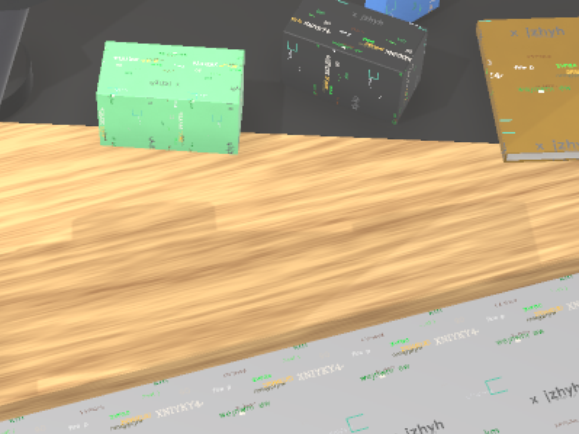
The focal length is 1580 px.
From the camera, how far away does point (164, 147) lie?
58.26 inches

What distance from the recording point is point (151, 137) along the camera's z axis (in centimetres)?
146.9

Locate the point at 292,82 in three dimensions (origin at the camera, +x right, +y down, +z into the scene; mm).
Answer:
(3, -131, 1530)

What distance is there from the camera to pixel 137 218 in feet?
4.71

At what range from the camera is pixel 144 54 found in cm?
145.6

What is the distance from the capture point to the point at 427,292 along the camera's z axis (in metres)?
1.40

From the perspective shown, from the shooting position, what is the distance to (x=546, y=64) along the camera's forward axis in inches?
61.01

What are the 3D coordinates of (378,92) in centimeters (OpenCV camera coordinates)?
(8.3, -11.7, 148.9)

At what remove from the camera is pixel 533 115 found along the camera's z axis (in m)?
1.51

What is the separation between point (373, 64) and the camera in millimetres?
1463

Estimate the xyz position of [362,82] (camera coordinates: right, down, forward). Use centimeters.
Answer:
(6.8, -12.7, 148.8)

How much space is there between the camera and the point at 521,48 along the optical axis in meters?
1.56
